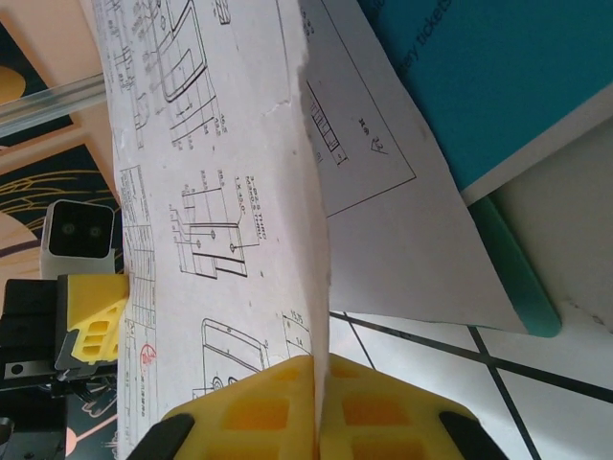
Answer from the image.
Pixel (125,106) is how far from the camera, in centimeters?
17.7 cm, roughly.
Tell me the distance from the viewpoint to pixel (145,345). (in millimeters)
It's roughly 195 mm from the lens.
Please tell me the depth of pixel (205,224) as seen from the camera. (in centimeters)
Around 13.8 cm.
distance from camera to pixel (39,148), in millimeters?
About 760 mm.
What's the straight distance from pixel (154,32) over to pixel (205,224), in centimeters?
Roughly 7.5 cm.
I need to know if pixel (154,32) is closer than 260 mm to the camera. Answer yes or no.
yes
